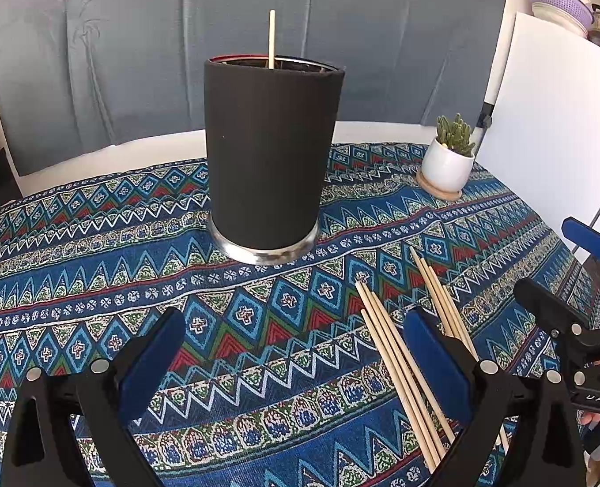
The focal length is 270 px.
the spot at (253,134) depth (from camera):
0.17m.
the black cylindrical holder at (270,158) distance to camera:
0.18m.
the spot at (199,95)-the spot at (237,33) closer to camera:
The spot at (237,33).
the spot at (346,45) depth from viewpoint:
0.39m.
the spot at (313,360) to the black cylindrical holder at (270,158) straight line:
0.15m.
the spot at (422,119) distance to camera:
0.59m.
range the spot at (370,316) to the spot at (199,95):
0.41m.
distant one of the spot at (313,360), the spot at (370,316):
The spot at (370,316).
